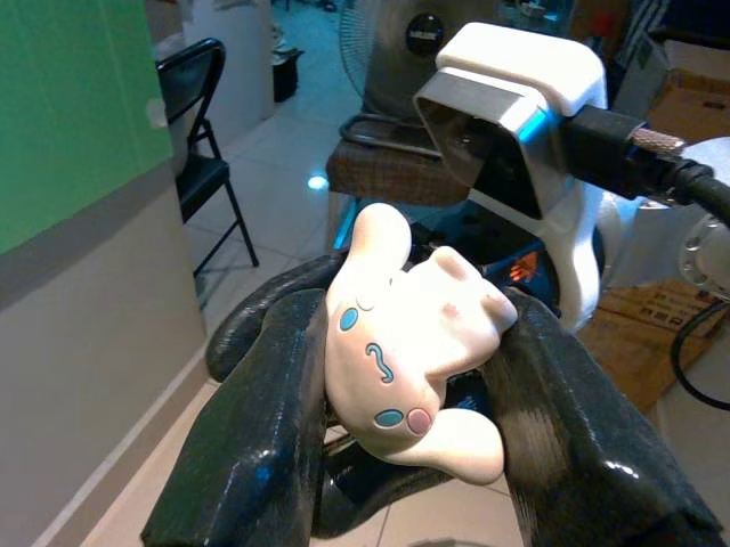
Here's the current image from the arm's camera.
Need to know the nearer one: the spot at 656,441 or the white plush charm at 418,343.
spot at 656,441
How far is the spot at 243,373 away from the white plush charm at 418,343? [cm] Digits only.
3.3
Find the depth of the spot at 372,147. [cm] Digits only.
109.7
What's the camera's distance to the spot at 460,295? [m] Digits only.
0.088
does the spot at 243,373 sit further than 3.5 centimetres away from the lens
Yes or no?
Yes
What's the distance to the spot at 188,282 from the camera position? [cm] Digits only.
92.1
